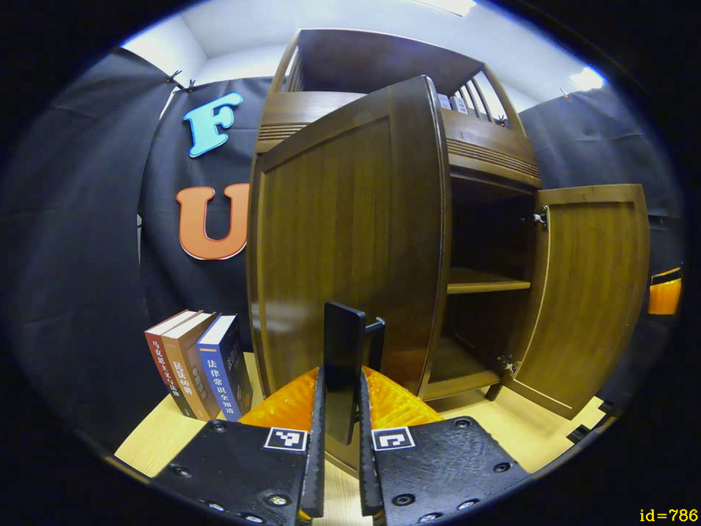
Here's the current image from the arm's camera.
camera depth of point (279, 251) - 10.3 inches
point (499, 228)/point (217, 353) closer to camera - point (217, 353)
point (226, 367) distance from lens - 12.7 inches
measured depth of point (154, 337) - 10.9 inches
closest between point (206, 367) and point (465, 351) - point (206, 367)
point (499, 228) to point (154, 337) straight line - 30.9 inches
